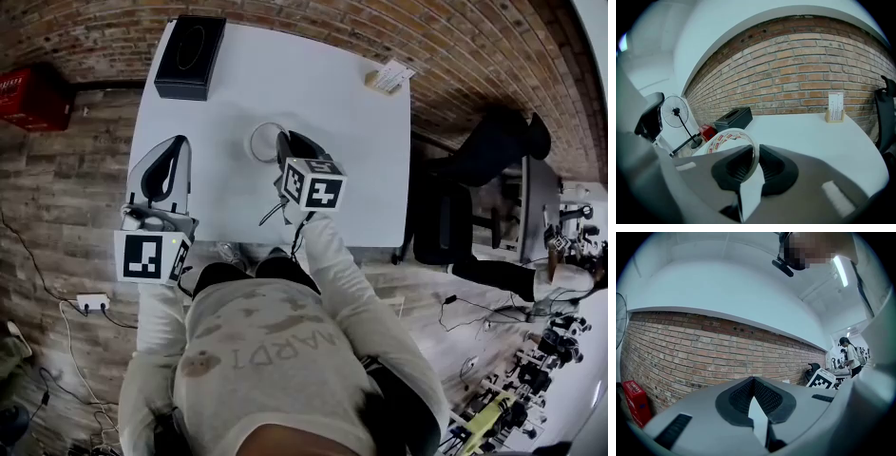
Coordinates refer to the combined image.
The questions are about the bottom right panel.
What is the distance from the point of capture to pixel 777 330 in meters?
0.821

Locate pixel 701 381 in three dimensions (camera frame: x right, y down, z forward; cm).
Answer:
(-49.1, 33.8, 43.9)

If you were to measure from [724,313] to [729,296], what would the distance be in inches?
9.32

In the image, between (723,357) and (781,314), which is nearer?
(723,357)

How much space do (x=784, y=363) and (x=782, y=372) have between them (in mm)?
126

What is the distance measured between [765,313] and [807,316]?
153.6 cm

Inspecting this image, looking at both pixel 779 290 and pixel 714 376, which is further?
pixel 779 290

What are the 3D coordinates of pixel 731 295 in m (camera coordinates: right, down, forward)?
(-0.272, -0.544, 0.616)

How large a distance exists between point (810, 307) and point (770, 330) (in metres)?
2.701

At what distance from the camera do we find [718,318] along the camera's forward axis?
646 mm

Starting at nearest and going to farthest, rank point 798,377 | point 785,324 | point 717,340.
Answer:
point 717,340 < point 785,324 < point 798,377

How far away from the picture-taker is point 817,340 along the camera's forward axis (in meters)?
1.402

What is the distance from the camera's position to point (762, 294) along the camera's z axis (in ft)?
2.727

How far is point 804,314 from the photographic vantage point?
4.513ft

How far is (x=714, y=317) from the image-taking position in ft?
2.063

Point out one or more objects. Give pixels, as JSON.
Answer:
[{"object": "ceiling strip light", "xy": [842, 270]}]

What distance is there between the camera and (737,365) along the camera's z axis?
0.615 m

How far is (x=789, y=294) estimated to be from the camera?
1.312m
